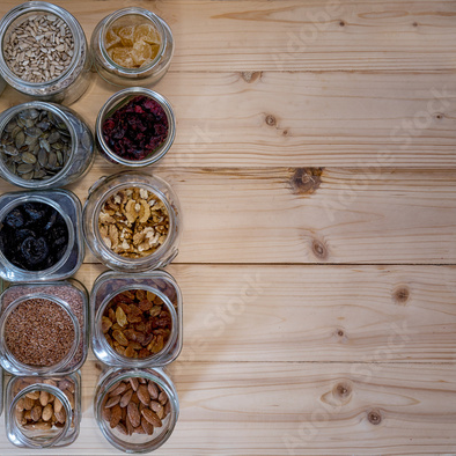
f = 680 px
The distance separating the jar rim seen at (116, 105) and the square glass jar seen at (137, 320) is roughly 22.7 centimetres.
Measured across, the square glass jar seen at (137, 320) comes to 9.6 centimetres.
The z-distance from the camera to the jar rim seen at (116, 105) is 72.8 centimetres.
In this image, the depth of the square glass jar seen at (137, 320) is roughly 69.5 centimetres.
